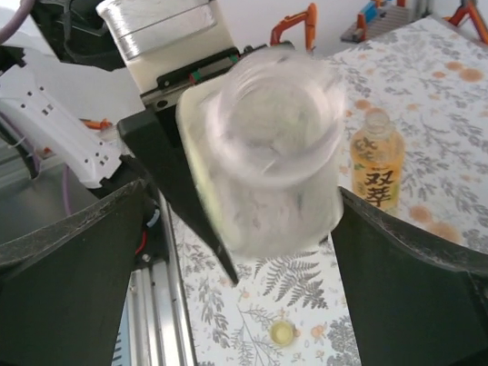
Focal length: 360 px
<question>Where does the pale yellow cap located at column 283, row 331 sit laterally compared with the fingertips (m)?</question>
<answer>Right 0.060 m</answer>
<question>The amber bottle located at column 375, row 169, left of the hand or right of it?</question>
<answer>Right</answer>
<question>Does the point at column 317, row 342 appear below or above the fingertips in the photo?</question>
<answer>Below</answer>
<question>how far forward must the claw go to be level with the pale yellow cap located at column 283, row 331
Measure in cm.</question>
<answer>3.6 cm</answer>
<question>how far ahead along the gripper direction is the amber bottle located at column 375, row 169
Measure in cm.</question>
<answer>16.8 cm</answer>
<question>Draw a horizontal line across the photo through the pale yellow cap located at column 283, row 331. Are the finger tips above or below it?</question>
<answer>Above</answer>
